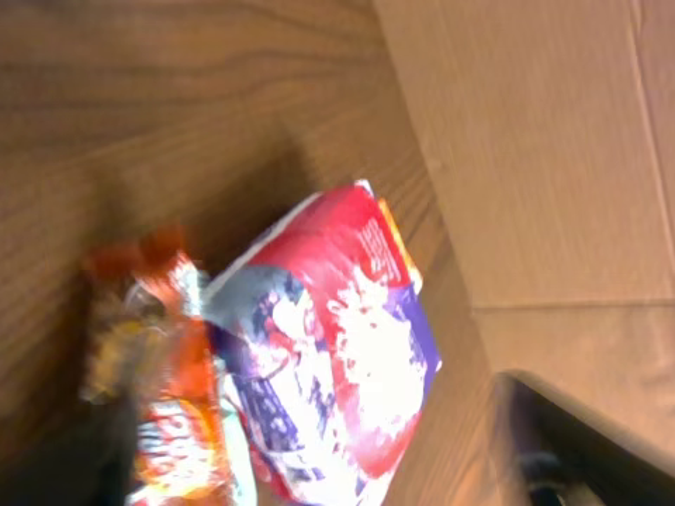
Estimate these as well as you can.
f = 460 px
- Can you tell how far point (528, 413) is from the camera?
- Approximately 79 mm.
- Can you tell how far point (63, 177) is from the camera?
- Approximately 174 mm.
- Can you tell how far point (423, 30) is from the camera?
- Approximately 391 mm.
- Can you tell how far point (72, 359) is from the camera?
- Approximately 168 mm.
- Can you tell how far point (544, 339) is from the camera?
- Approximately 471 mm.
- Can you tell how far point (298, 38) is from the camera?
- Approximately 308 mm.
